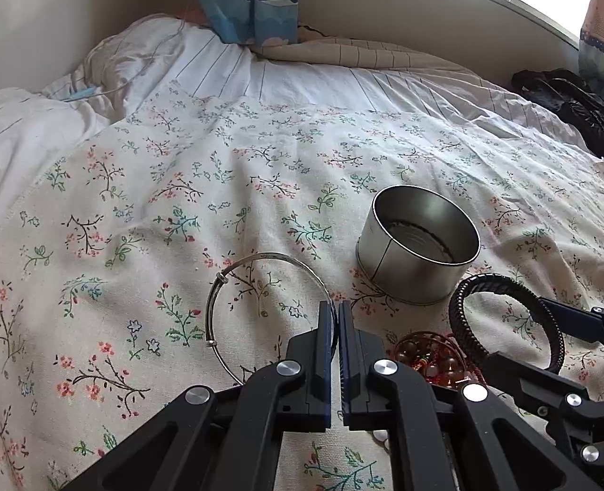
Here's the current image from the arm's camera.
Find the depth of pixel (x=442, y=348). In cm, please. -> 18.1 centimeters
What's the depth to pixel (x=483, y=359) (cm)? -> 11.2 centimeters
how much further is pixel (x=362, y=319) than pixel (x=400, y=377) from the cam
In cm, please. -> 13.2 centimeters
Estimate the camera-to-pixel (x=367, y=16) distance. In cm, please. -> 78.7 centimeters
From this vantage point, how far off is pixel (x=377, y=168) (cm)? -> 34.3 centimeters
